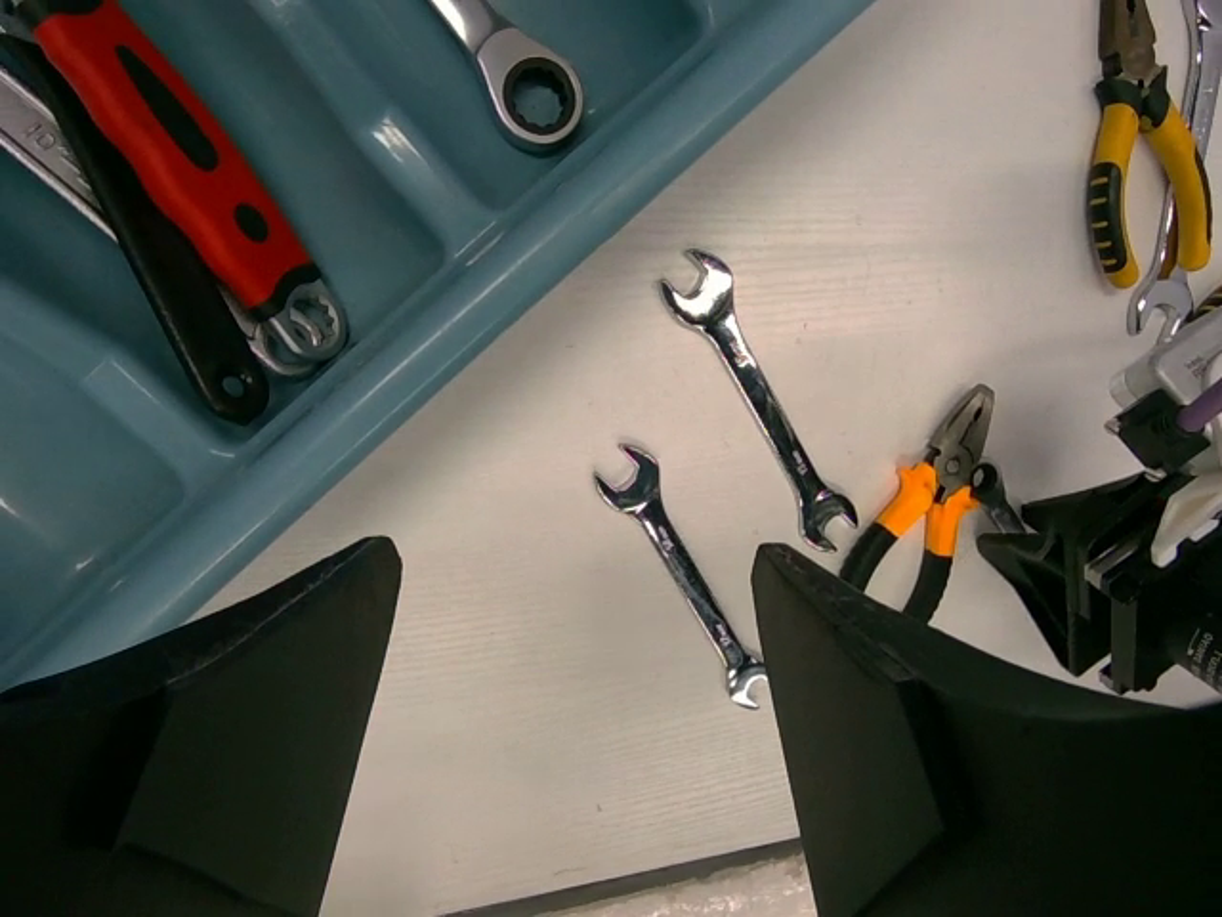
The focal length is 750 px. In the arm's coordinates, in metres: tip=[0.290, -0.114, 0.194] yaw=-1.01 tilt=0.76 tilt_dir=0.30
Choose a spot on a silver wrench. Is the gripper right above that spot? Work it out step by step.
Silver wrench: at (707, 310)
Where the gripper would land: (491, 448)
Offset right in the image ≈ 0.094 m
Offset up in the image ≈ 0.059 m
Image right, in the arm's axes = (cos(yaw), sin(yaw)) = (cos(-1.01), sin(-1.01)) = (0.532, -0.847)
Image up, in the arm's axes = (-sin(yaw), cos(yaw)) = (0.847, 0.532)
Move = offset right * image right + offset up * image up = 0.094 * (0.532, -0.847) + 0.059 * (0.847, 0.532) = (0.100, -0.048) m
Target = tip + move = (0.290, -0.114) + (0.100, -0.048) = (0.390, -0.162) m
Length of the move = sqrt(0.100^2 + (-0.048)^2) = 0.111 m
Lined up (within 0.02 m)? 0.111 >= 0.02, so no
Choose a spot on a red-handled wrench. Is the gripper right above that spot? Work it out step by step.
Red-handled wrench: at (193, 170)
Where the gripper would land: (491, 448)
Offset right in the image ≈ -0.100 m
Offset up in the image ≈ 0.099 m
Image right, in the arm's axes = (cos(yaw), sin(yaw)) = (cos(-1.01), sin(-1.01)) = (0.532, -0.847)
Image up, in the arm's axes = (-sin(yaw), cos(yaw)) = (0.847, 0.532)
Move = offset right * image right + offset up * image up = -0.100 * (0.532, -0.847) + 0.099 * (0.847, 0.532) = (0.031, 0.137) m
Target = tip + move = (0.290, -0.114) + (0.031, 0.137) = (0.321, 0.023) m
Length of the move = sqrt(0.031^2 + 0.137^2) = 0.140 m
Lined up (within 0.02 m)? 0.140 >= 0.02, so no
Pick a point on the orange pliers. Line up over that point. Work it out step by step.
Orange pliers: at (936, 495)
Where the gripper would land: (491, 448)
Offset right in the image ≈ 0.213 m
Offset up in the image ≈ -0.026 m
Image right, in the arm's axes = (cos(yaw), sin(yaw)) = (cos(-1.01), sin(-1.01)) = (0.532, -0.847)
Image up, in the arm's axes = (-sin(yaw), cos(yaw)) = (0.847, 0.532)
Move = offset right * image right + offset up * image up = 0.213 * (0.532, -0.847) + (-0.026) * (0.847, 0.532) = (0.091, -0.194) m
Target = tip + move = (0.290, -0.114) + (0.091, -0.194) = (0.381, -0.308) m
Length of the move = sqrt(0.091^2 + (-0.194)^2) = 0.214 m
Lined up to begin with (within 0.02 m)? 0.214 >= 0.02, so no
